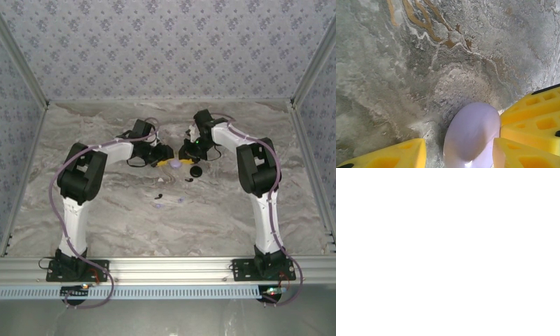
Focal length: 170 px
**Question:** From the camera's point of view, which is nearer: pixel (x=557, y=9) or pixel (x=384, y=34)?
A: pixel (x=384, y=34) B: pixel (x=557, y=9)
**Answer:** A

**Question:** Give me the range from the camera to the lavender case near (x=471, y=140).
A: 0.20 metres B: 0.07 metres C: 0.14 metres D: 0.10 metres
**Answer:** D

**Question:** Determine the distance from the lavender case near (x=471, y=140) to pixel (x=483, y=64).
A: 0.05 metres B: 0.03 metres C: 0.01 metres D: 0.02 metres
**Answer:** A

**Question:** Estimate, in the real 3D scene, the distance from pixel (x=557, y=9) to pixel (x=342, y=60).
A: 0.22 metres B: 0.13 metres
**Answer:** A

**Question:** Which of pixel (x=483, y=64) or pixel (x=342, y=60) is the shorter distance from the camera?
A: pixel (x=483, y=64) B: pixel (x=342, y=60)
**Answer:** B

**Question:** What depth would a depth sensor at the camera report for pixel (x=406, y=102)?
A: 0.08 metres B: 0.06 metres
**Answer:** A

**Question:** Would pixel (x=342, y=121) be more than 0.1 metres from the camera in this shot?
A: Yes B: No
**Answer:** B

